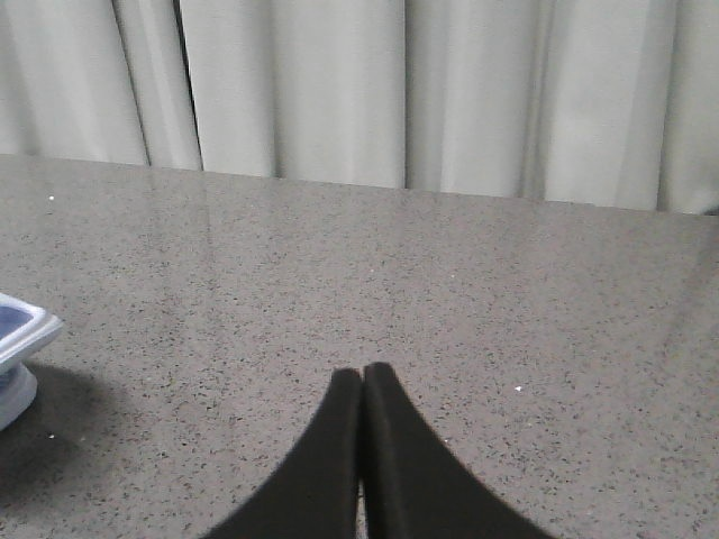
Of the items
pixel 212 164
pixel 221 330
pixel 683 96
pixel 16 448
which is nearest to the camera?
pixel 16 448

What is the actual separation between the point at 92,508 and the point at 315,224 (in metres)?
0.359

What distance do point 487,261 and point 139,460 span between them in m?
0.345

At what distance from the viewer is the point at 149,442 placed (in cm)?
32.4

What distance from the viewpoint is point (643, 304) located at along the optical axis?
46.7cm

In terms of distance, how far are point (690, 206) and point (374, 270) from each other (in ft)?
1.373

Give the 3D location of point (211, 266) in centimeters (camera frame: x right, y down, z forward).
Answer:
(-14.0, 0.8, 50.6)

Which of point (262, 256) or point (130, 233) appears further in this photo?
point (130, 233)

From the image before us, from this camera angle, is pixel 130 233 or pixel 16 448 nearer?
pixel 16 448

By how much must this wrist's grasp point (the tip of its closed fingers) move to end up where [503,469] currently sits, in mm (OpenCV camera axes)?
(79, 89, 197)

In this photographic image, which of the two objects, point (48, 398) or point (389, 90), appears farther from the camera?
point (389, 90)

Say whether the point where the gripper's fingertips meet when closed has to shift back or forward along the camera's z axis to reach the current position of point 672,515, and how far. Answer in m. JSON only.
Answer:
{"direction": "forward", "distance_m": 0.173}

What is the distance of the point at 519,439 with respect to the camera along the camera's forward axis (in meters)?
0.334

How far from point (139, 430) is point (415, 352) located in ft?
0.622

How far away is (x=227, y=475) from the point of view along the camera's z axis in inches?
12.01

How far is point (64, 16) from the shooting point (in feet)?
2.176

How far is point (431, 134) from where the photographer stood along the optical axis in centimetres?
66.5

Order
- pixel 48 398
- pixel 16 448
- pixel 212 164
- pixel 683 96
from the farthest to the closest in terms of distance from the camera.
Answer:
pixel 212 164 → pixel 683 96 → pixel 48 398 → pixel 16 448

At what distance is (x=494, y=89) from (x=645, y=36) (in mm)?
156

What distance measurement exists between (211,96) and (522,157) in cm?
38.4

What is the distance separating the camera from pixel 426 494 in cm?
6.9

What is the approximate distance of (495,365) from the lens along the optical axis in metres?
0.393

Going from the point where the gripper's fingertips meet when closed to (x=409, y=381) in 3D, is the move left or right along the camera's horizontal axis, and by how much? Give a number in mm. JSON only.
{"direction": "right", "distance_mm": 31}

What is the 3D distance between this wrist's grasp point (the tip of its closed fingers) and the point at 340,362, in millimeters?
278

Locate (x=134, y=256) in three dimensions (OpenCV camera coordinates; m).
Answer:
(-0.215, -0.001, 0.519)

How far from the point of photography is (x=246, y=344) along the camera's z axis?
40.7 centimetres

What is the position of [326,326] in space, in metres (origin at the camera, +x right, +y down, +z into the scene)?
(-0.029, 0.053, 0.429)
